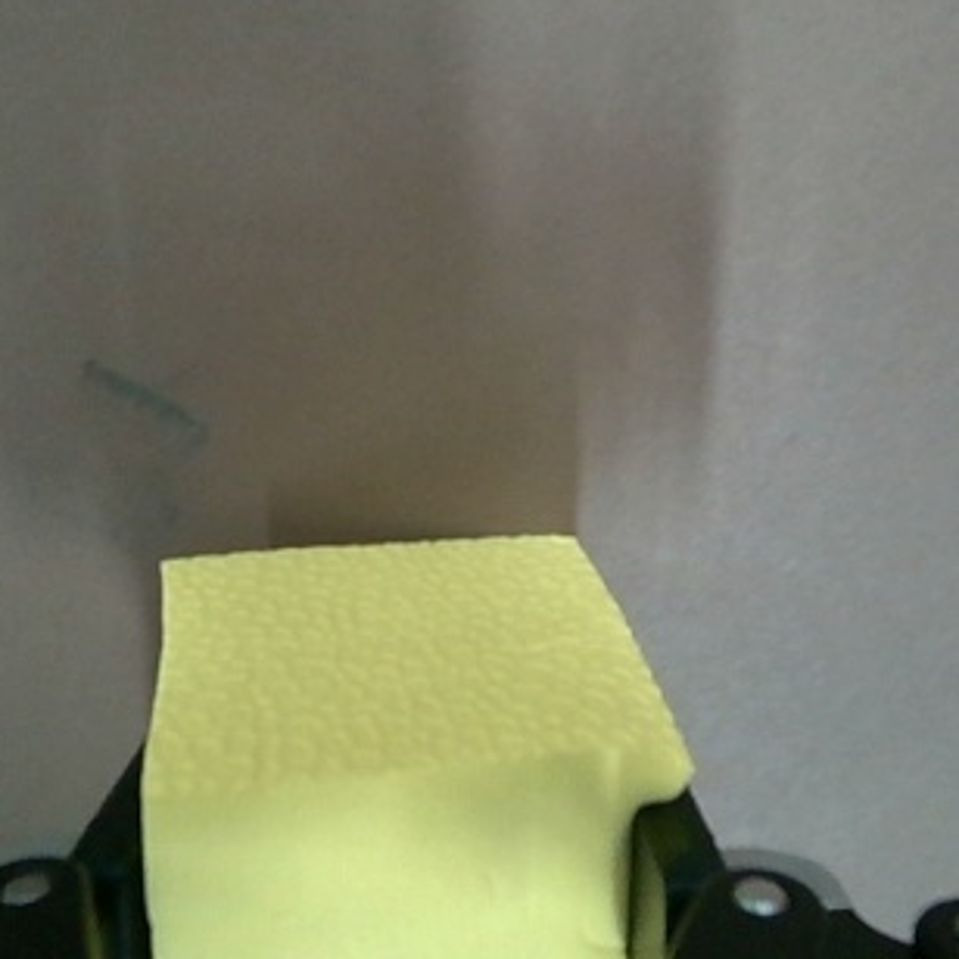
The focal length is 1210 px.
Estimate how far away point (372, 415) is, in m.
0.176
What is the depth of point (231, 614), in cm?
14.9
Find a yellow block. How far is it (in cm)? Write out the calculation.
Pixel: (409, 742)
Edge pixels: (144, 823), (627, 823)
Size in the image = 627 − 144 = 483 px
True size ≈ 4.9 cm
Distance = focal length × true size ÷ size in the image = 1210 × 4.9 ÷ 483 = 12.3 cm
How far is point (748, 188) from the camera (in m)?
0.167
